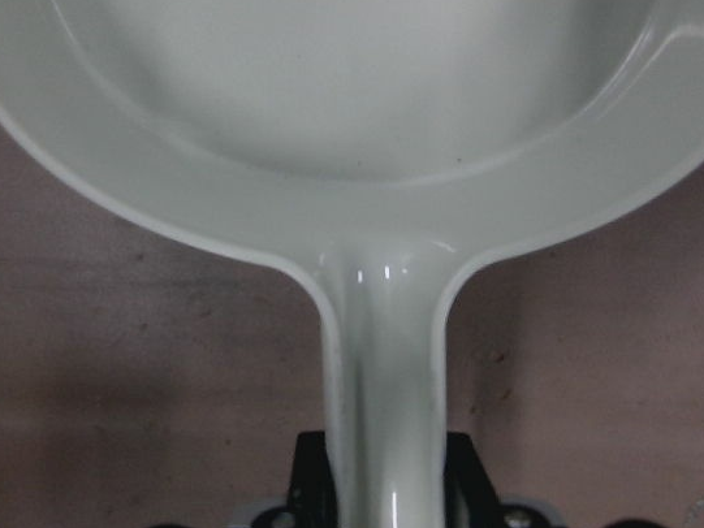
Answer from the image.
Along the camera's viewing axis, pixel (666,358) is 22 centimeters out.
From the camera's viewpoint, the closer of pixel (415,61) and pixel (536,376) is pixel (415,61).
Looking through the camera, pixel (98,399) is about 21 centimeters away.
Of pixel (29,479) and pixel (692,120), the one farther from the camera is pixel (29,479).
